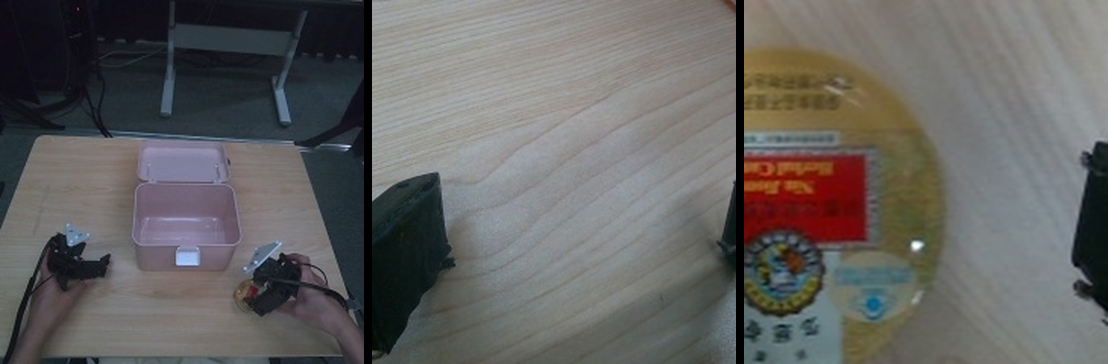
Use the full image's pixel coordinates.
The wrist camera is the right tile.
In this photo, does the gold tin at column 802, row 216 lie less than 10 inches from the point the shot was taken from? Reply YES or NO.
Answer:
YES
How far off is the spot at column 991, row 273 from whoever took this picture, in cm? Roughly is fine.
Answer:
15 centimetres, roughly.
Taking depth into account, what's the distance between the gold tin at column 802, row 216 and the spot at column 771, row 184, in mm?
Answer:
roughly 9 millimetres
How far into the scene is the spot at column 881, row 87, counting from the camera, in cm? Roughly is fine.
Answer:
12 centimetres, roughly.
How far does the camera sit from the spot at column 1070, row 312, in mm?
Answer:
161 millimetres, roughly.
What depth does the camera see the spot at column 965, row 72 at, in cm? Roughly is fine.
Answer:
I'd estimate 15 centimetres.
